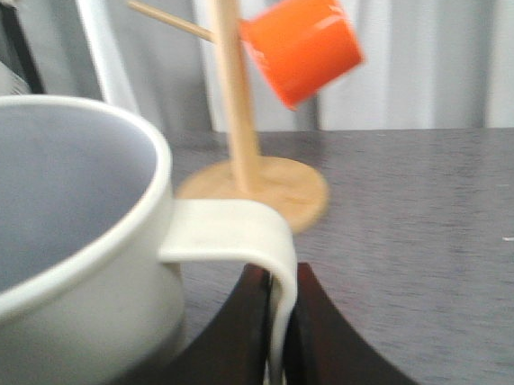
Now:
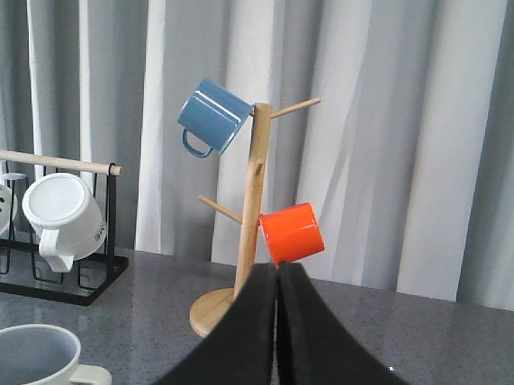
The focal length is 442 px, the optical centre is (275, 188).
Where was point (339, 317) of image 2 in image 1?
[404, 176]
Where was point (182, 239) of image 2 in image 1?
[170, 109]
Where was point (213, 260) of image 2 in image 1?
[218, 129]
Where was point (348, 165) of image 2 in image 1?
out of view
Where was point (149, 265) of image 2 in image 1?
hidden
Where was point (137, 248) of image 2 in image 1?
hidden
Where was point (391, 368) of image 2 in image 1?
[506, 238]
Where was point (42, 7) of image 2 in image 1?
out of view
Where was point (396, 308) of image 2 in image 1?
[493, 150]
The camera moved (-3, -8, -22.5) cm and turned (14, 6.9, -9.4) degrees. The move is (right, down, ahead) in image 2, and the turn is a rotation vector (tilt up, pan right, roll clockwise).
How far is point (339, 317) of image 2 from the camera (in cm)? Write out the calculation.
Match in image 1: (404, 176)
Lens distortion: small
With the camera's turn undone = (404, 176) rotated by (-14, -6.9, 9.4) degrees = (342, 301)
Shift in y = 301 - 317 = -16 px
Pixels from centre = 301 - 188 = 113 px
Depth = (focal length × move down - pixels from centre × move ahead) / shift = (442 × (-8) - 113 × (-22.5)) / (-16) = (-3536 - (-2542.5)) / (-16) = -993.5 / (-16) = 62.1 cm
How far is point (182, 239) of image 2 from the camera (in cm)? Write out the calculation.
Match in image 1: (170, 109)
Lens distortion: small
With the camera's turn undone = (170, 109) rotated by (-14, -6.9, 9.4) degrees = (120, 196)
Shift in x = 120 - 182 = -62 px
Pixels from centre = 120 - 275 = -155 px
Depth = (focal length × move right - pixels from centre × move ahead) / shift = (442 × (-3) - (-155) × (-22.5)) / (-62) = (-1326 - 3487.5) / (-62) = -4813.5 / (-62) = 77.6 cm
